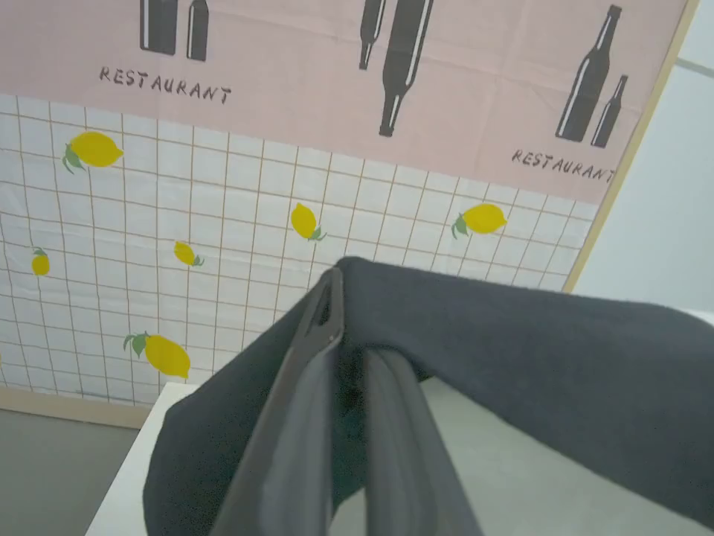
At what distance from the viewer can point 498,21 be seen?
486 mm

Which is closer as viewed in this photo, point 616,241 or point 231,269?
point 231,269

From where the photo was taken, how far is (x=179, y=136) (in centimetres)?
50.2

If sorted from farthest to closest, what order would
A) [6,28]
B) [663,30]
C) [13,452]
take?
[13,452]
[663,30]
[6,28]

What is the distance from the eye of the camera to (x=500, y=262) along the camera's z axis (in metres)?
0.641

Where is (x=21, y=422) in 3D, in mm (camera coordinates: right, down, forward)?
(-680, 316, 682)

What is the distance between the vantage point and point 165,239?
564mm

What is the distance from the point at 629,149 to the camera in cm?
58.5

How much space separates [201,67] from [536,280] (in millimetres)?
632

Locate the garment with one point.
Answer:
[564,372]

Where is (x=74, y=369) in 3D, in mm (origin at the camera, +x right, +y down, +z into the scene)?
(-538, 194, 656)

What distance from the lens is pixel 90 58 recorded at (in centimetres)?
44.6

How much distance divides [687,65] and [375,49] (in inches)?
22.82

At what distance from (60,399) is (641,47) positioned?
3.815 ft

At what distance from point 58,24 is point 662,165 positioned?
101.0 cm

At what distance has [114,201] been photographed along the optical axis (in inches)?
20.87

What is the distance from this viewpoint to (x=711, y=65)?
2.072 feet

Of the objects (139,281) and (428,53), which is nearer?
(428,53)
